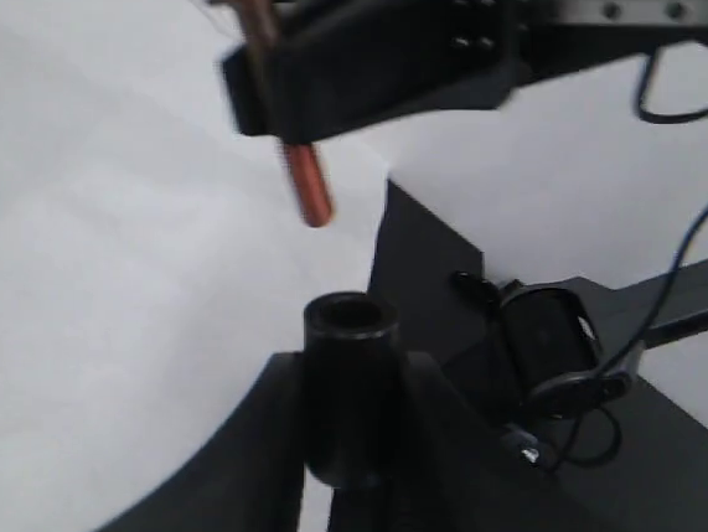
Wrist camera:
Operator: How far is the black sleeve seen at (350, 378) from where the picture was taken (meters)?
Robot: Around 0.105 metres.
Operator: Depth to point (283, 454), please. Give it in meters.
Robot: Approximately 0.088 metres.
Operator: Depth reading at point (597, 51) (meters)?
Robot: Its depth is about 0.140 metres.
Operator: What's the z-distance of point (634, 268) from the camera (meters)?
Robot: Approximately 0.747 metres.
Operator: What's the depth of point (535, 41) in this frame (meters)?
Robot: Its depth is about 0.141 metres.
Operator: Estimate the depth separation of point (236, 238) relative to point (163, 380). Give it in meters.
Robot: It's 0.113 metres farther away.
Operator: Please report the distance between the lens and point (468, 492). Give it in meters.
Robot: Somewhere near 0.073 metres.
Operator: What is the direct line distance between the black sleeve seen at (350, 378) and point (163, 380) (meters)?
Robot: Around 0.324 metres, point to point.
